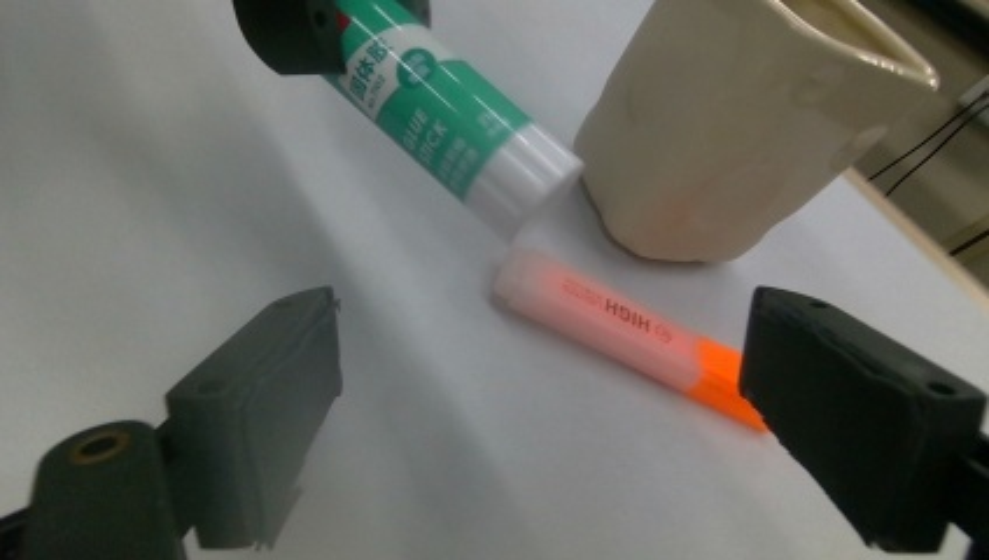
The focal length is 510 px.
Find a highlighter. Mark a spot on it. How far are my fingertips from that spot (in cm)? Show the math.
Where the fingertips would meet: at (533, 308), depth: about 11.2 cm
Highlighter: at (630, 325), depth: about 18.3 cm
Ahead = object depth - fingertip depth = 18.3 - 11.2 = 7.1 cm
Right of the fingertips: about 4.1 cm
Down from the fingertips: about 1.0 cm
Total distance = sqrt(ahead^2 + right^2 + down^2) = sqrt(7.1^2 + 4.1^2 + 1.0^2) = 8.3 cm
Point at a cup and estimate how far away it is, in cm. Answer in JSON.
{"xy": [735, 129], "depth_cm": 16.9}
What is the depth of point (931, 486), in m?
0.065
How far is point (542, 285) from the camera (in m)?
0.179
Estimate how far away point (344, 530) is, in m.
0.125
